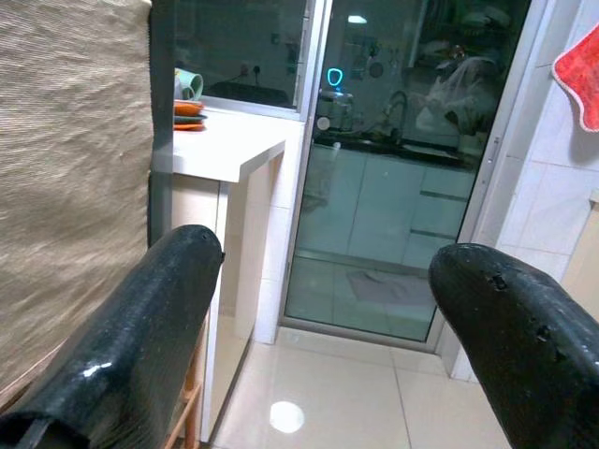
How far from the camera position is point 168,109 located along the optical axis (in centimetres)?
49.6

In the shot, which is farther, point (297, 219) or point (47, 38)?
point (297, 219)

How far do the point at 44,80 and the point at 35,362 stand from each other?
23.4cm

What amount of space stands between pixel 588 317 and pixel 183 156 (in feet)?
2.10

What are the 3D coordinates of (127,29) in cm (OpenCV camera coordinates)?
(-17.1, -18.9, 37.9)

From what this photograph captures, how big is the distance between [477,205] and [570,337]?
3.776ft

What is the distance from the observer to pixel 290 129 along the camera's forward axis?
1048 millimetres

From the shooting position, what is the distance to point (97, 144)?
1.175 ft

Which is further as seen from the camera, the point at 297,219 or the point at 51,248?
the point at 297,219

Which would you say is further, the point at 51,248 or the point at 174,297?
the point at 51,248

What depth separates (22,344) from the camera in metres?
0.31

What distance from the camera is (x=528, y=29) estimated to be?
98.1cm

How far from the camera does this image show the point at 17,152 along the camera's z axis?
0.28 m

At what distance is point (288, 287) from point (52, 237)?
0.98m

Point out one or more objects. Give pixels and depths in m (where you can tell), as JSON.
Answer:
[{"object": "red cloth", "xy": [580, 69], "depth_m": 0.892}, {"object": "white desk", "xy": [225, 140]}]

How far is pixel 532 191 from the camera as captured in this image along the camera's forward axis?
99.1 centimetres

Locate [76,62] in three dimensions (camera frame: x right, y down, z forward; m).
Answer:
(-0.186, -0.131, 0.317)

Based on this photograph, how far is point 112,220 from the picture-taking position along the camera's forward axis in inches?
15.74
